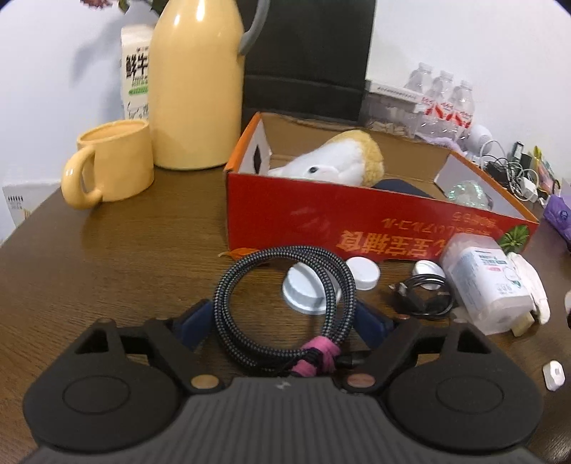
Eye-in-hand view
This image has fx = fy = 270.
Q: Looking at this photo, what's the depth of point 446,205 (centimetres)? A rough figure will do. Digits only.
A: 18
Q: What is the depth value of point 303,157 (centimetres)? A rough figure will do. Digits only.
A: 21
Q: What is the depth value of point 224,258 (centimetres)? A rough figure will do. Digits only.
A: 21
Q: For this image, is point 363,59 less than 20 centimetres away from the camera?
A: no
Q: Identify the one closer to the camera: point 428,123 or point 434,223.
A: point 434,223
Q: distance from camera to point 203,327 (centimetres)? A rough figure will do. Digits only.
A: 13
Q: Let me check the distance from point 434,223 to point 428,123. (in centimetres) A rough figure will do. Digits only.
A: 44
